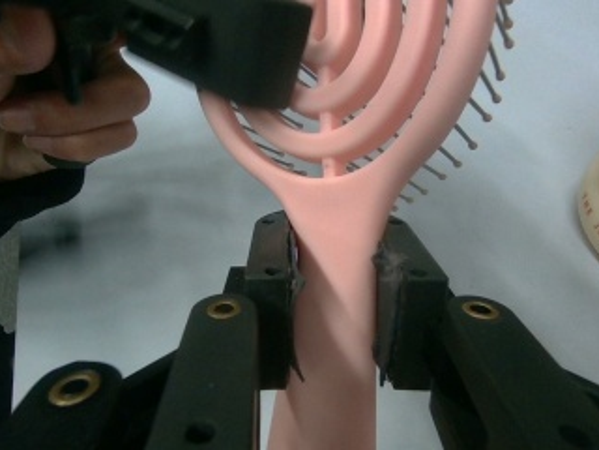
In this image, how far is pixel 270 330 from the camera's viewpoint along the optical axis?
78 millimetres

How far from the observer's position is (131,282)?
0.240m

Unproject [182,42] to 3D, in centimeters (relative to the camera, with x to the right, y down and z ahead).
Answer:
(-3.1, -4.9, 10.7)

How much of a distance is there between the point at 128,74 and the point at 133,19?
0.175ft

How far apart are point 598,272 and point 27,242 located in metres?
0.339

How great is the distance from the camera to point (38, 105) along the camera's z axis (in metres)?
0.151

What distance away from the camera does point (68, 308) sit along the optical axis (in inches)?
9.36

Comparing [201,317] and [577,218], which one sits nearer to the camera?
[201,317]

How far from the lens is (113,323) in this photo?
0.743 feet

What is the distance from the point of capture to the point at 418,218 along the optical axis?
0.227 m

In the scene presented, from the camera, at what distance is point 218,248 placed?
241mm

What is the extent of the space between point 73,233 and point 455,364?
0.275 meters

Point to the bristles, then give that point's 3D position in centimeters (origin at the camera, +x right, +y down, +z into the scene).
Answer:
(470,137), at (10.5, -5.4, 25.2)

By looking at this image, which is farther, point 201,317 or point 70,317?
point 70,317

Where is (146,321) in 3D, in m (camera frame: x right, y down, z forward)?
(-0.084, 0.053, 0.223)

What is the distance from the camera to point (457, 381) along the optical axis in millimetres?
68

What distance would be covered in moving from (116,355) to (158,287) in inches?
1.64

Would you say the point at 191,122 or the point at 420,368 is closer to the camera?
the point at 420,368
